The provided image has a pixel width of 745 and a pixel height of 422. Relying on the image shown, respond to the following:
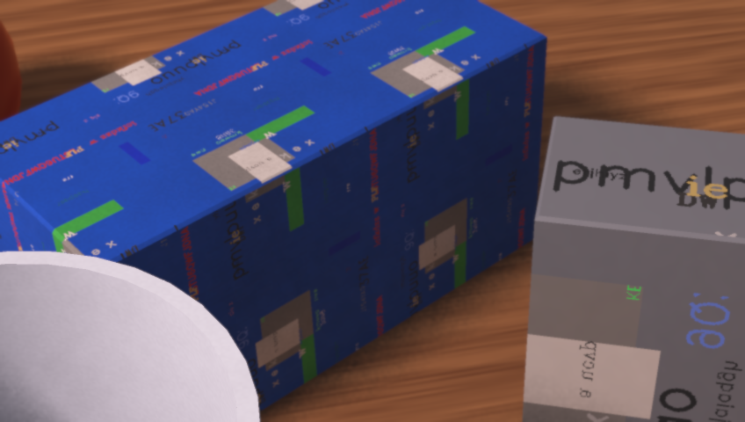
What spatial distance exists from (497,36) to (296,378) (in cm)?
10.3

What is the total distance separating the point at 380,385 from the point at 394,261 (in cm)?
3.3

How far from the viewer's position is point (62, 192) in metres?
0.287

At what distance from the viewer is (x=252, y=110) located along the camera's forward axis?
1.017 feet

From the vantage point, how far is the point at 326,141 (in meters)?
0.299

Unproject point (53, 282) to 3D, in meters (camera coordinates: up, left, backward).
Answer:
(-0.011, 0.051, -0.202)

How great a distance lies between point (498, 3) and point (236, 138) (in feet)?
0.688

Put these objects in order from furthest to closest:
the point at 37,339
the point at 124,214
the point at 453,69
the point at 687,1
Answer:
the point at 687,1, the point at 453,69, the point at 124,214, the point at 37,339

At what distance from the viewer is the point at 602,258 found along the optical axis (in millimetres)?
264

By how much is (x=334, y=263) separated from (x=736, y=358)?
0.100 meters

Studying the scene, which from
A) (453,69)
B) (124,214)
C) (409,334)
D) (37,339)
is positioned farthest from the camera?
(409,334)

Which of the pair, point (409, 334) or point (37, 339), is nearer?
point (37, 339)

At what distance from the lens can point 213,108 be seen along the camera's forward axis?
31.1 cm

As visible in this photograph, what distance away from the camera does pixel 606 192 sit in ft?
0.875

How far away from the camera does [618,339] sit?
27.7 cm

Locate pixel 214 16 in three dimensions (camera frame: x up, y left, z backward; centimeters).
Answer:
(7.4, 6.0, -48.4)

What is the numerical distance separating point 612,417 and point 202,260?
3.94 inches

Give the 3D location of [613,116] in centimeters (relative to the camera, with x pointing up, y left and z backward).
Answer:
(3.1, -8.0, -42.5)

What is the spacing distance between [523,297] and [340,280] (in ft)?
0.201

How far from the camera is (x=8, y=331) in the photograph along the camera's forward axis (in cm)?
20.9

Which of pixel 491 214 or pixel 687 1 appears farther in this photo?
pixel 687 1

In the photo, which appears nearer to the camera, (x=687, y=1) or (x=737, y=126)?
(x=737, y=126)

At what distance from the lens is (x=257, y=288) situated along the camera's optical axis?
0.995 ft
